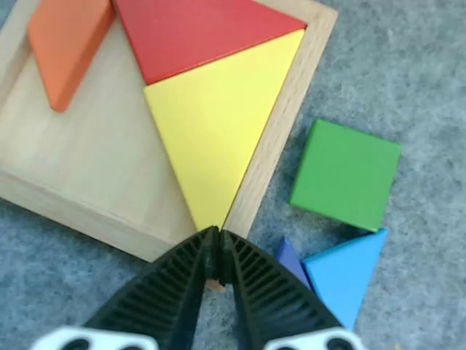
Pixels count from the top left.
Operator: To move the blue triangle located at 338,271 onto the spot of the red triangle located at 177,36 by the shortest path, which way does it go in the image, right or left?
Robot: Left.
Operator: On the horizontal interval spanning the centers of the yellow triangle located at 211,109 and the blue triangle located at 338,271, which end, right or left, is the blue triangle located at 338,271 at?
Robot: Right.
Operator: If the yellow triangle located at 211,109 were moved slightly rightward in the frame, would it get farther from the green square in the image?
Robot: No.
Operator: Rotate this image 180 degrees: would the yellow triangle located at 211,109 then appear lower than the blue triangle located at 338,271?
Robot: Yes.
Operator: If the camera image is displayed rotated a half-turn, which side, left or right, would the green square be on relative to the red triangle located at 177,36?
Robot: Left.
